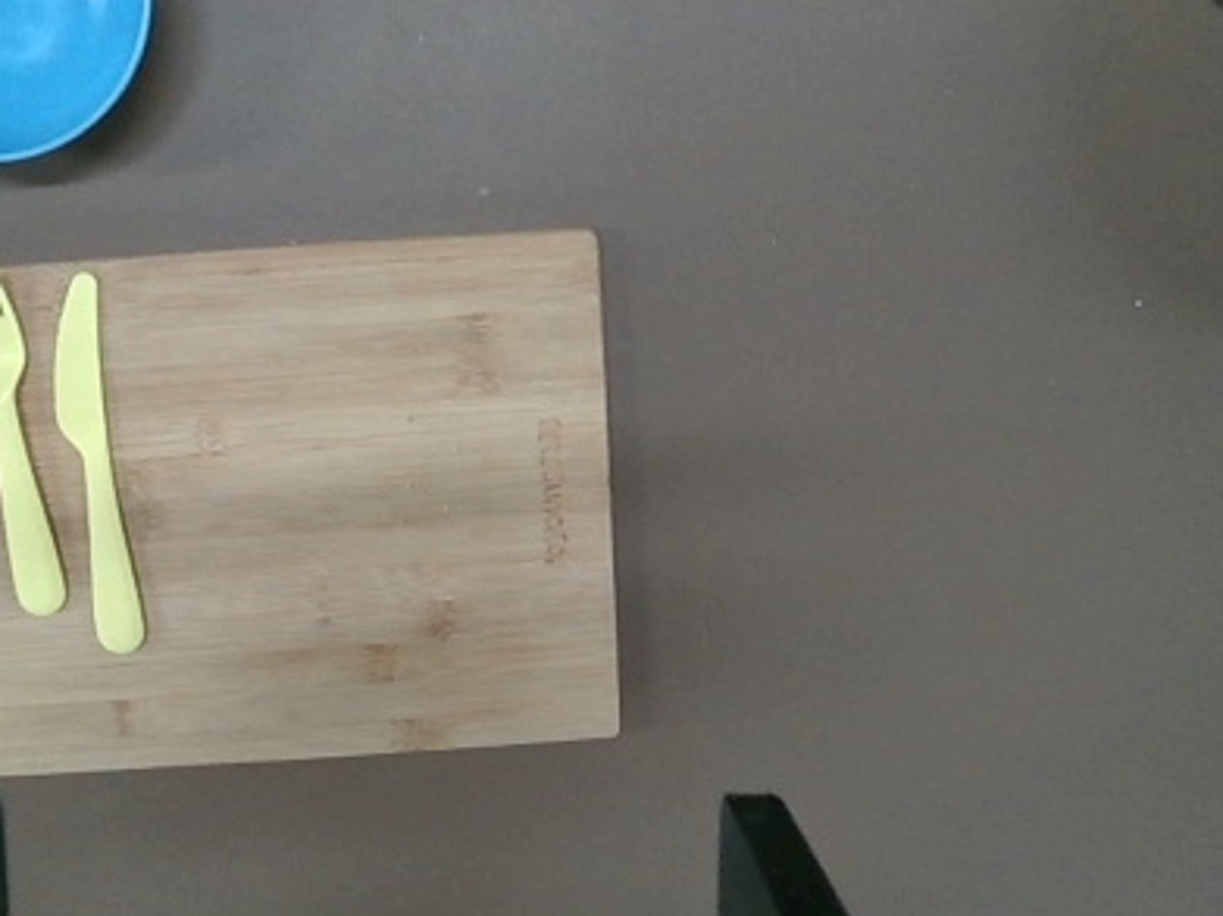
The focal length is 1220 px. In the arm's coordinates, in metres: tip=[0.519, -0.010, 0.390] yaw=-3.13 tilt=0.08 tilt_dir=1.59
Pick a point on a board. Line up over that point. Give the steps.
Board: at (370, 508)
Spot straight below the gripper: (418, 361)
Offset right in the image ≈ -0.023 m
Offset up in the image ≈ -0.067 m
Image right, in the arm's axes = (cos(yaw), sin(yaw)) = (cos(-3.13), sin(-3.13)) = (-1.000, -0.012)
Image up, in the arm's axes = (-sin(yaw), cos(yaw)) = (0.012, -1.000)
Move = offset right × image right + offset up × image up = -0.023 × (-1.000, -0.012) + (-0.067) × (0.012, -1.000) = (0.022, 0.067) m
Target = tip + move = (0.519, -0.010) + (0.022, 0.067) = (0.541, 0.057) m
Length of the move = √(0.022² + 0.067²) = 0.071 m
Lined up to begin with (within 0.02 m)? 0.071 ≥ 0.02, so no
